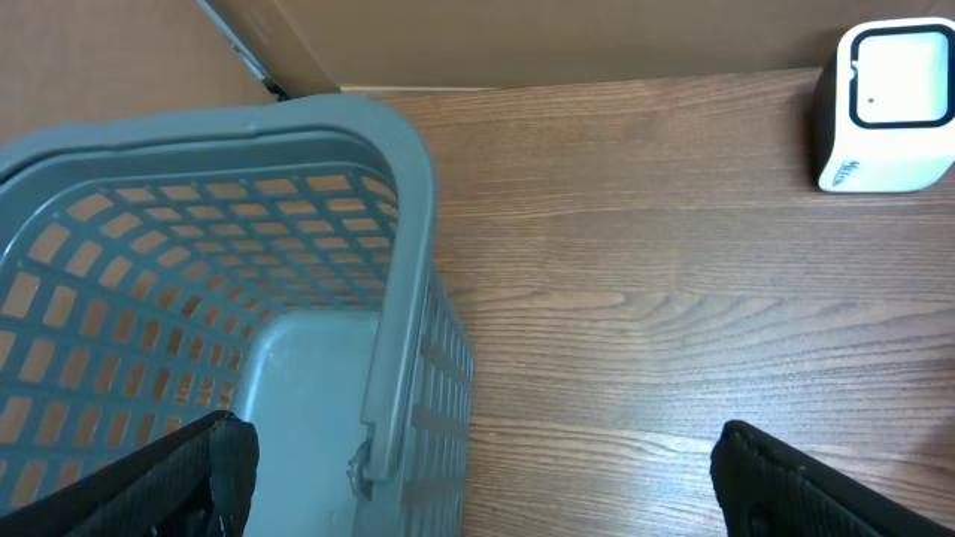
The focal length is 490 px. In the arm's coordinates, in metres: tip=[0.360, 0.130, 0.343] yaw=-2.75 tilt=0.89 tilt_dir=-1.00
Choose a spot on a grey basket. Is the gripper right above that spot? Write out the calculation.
Grey basket: at (206, 237)
Where the gripper would land: (565, 475)
Error right in the image ≈ -0.245 m
Error up in the image ≈ 0.158 m
Image right, in the arm's axes = (cos(yaw), sin(yaw)) = (cos(-2.75), sin(-2.75)) = (-0.924, -0.382)
Image up, in the arm's axes = (-sin(yaw), cos(yaw)) = (0.382, -0.924)
Move = error right × image right + error up × image up = -0.245 × (-0.924, -0.382) + 0.158 × (0.382, -0.924) = (0.287, -0.052) m
Target = tip + move = (0.360, 0.130) + (0.287, -0.052) = (0.647, 0.078) m
Distance to move = √(0.287² + (-0.052)²) = 0.292 m
Lined up (within 0.02 m)? 0.292 ≥ 0.02, so no
